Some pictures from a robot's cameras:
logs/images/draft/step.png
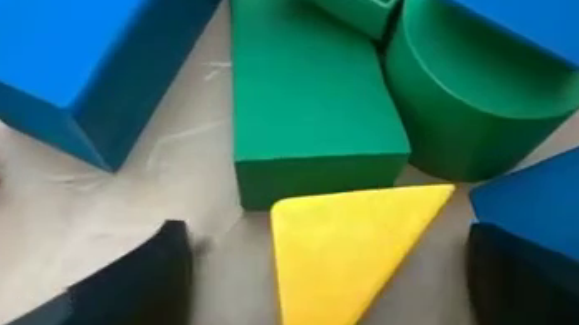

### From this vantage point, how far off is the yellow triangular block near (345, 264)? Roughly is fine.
About 9 centimetres

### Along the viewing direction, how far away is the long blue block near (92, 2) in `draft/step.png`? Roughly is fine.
About 9 centimetres

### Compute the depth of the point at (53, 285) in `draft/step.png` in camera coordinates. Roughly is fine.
About 10 centimetres

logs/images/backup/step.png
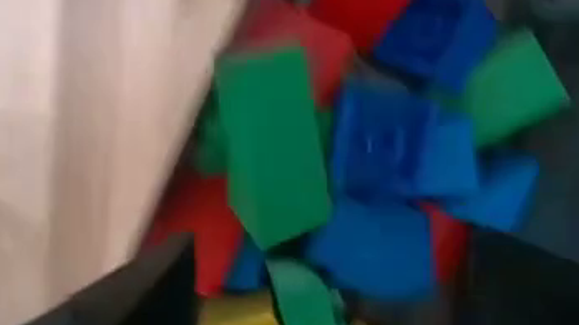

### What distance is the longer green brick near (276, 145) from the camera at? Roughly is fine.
About 17 centimetres

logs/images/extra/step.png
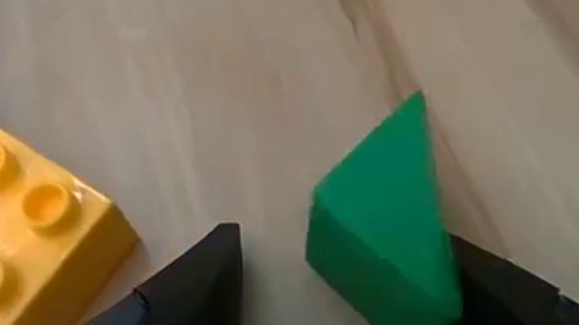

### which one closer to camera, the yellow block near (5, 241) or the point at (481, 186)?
The yellow block near (5, 241)

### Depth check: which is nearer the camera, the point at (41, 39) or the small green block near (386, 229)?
The small green block near (386, 229)

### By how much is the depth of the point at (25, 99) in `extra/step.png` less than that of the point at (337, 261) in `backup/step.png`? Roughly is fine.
8 centimetres

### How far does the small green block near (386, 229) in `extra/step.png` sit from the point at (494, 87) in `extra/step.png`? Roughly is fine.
About 6 centimetres

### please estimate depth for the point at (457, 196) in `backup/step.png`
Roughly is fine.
About 20 centimetres

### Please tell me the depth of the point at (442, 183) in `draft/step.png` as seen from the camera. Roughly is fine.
About 12 centimetres

